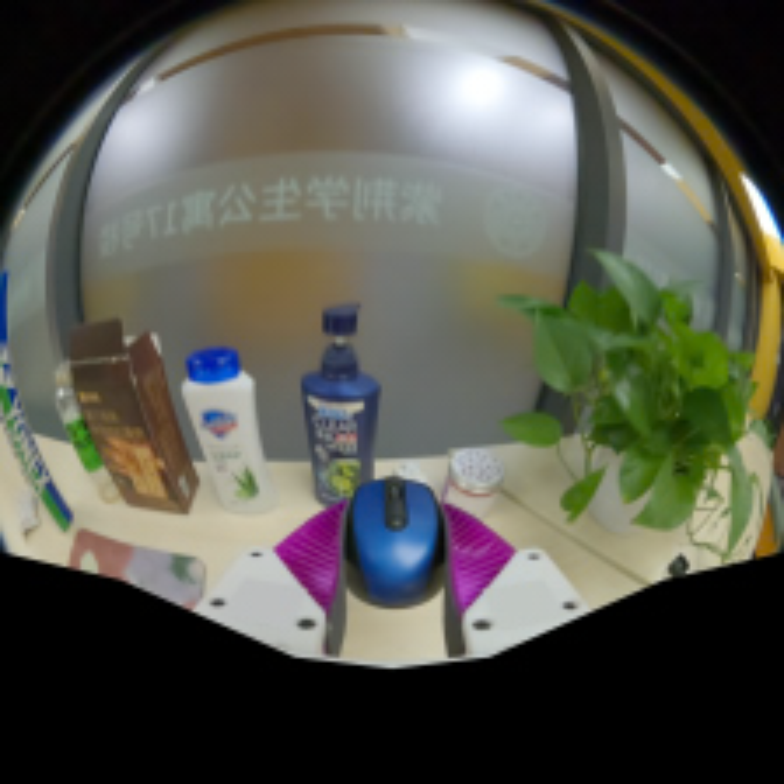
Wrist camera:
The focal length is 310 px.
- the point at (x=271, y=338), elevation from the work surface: 0.154 m
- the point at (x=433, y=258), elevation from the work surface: 0.281 m
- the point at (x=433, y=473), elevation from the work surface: 0.000 m
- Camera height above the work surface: 0.307 m
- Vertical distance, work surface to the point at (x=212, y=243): 0.307 m
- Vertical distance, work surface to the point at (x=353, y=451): 0.101 m
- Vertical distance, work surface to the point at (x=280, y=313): 0.192 m
